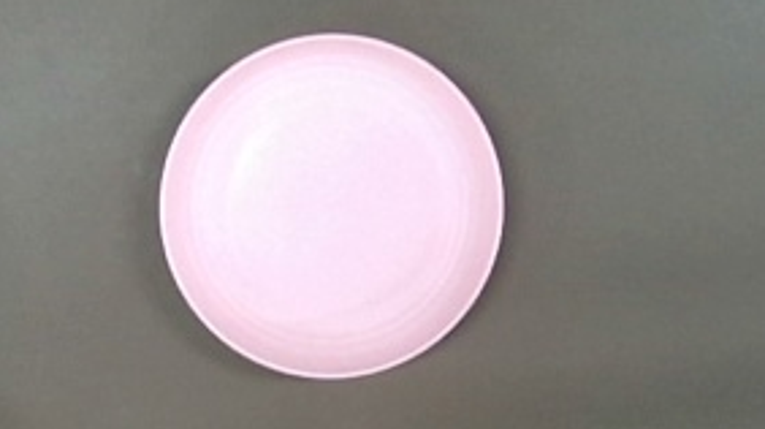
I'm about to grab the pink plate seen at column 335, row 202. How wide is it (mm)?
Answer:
200
